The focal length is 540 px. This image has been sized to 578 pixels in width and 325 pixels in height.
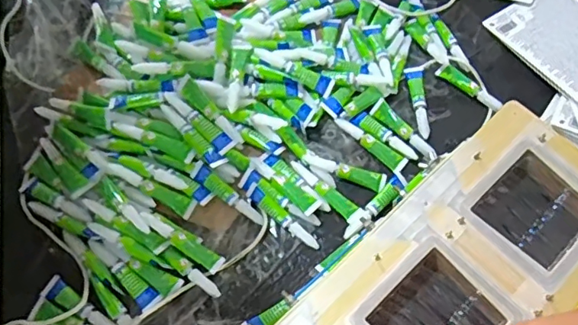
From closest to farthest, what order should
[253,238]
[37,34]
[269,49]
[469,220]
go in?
[469,220]
[253,238]
[269,49]
[37,34]

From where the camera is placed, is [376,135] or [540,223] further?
[376,135]

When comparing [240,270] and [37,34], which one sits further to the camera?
[37,34]

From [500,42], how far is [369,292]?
328 millimetres

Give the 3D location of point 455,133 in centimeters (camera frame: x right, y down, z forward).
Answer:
(17.0, -2.9, 53.8)

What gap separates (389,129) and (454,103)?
0.080 metres

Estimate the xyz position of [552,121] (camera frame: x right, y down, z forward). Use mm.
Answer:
(268, -42, 524)

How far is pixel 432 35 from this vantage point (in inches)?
22.72

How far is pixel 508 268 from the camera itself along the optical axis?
0.434 metres

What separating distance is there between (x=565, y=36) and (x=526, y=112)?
130mm

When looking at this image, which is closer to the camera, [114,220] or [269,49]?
[114,220]

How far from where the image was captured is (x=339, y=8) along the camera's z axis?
1.976 feet

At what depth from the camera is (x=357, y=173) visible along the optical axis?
51.2cm

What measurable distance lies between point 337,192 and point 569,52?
29.3 cm

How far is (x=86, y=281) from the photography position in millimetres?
489

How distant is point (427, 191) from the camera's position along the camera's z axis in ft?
1.537

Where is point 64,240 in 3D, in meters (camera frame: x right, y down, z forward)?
(-0.196, 0.071, 0.511)

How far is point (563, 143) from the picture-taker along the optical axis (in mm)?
482

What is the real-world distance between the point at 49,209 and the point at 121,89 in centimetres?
13.2

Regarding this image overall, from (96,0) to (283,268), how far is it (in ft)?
1.201

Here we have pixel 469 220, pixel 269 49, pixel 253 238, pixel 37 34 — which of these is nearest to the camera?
pixel 469 220

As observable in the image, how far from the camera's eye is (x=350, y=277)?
17.51 inches

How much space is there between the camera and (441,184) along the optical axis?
47.2 centimetres
